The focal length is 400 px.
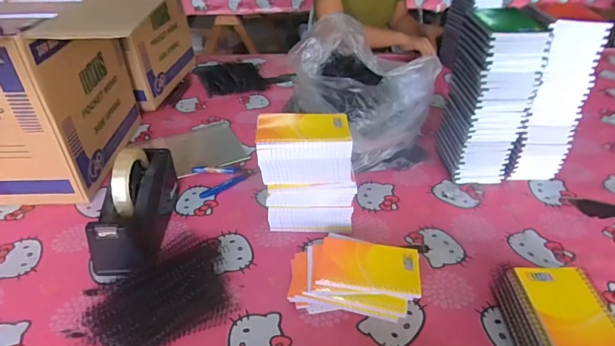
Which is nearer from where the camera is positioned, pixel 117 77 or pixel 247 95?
pixel 117 77

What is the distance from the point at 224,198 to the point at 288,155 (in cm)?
21.2

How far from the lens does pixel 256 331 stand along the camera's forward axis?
49.5cm

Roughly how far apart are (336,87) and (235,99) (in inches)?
19.27

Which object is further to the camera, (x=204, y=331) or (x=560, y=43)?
(x=560, y=43)

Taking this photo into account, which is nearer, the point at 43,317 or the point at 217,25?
the point at 43,317

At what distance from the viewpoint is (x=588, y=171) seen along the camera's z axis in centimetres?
80.9

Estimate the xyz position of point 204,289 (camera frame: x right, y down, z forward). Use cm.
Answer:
(-13.5, 15.3, 51.6)

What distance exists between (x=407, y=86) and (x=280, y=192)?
32.8 centimetres

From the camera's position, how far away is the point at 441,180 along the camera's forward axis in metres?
0.75

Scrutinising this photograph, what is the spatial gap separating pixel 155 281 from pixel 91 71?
431 millimetres

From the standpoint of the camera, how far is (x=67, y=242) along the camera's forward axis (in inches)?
24.44

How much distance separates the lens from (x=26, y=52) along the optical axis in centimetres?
54.2

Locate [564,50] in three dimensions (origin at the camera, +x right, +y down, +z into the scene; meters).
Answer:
(0.427, -0.204, 0.658)

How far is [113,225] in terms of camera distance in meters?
0.52

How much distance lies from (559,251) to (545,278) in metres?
0.15

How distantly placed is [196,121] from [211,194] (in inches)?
11.63

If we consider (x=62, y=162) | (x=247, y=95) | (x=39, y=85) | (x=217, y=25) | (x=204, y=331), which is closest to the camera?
(x=204, y=331)

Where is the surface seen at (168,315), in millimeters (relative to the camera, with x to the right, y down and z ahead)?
(-173, 177, 489)

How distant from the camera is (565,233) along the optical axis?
627 millimetres

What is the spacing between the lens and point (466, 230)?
0.64 metres

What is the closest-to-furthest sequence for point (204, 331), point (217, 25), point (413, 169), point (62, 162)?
1. point (204, 331)
2. point (62, 162)
3. point (413, 169)
4. point (217, 25)

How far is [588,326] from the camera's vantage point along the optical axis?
0.44m
